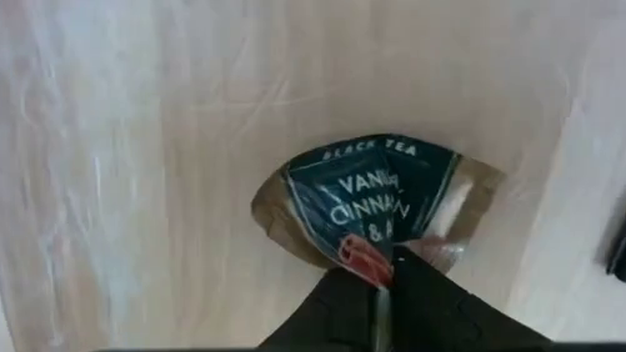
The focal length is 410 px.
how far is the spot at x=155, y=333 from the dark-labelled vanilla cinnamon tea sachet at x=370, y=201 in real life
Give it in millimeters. 63
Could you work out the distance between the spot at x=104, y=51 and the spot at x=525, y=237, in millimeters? 89
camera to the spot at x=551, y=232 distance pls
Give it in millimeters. 82
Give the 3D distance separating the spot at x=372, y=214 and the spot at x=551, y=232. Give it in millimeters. 39
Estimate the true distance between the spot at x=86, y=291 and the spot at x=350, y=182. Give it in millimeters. 66
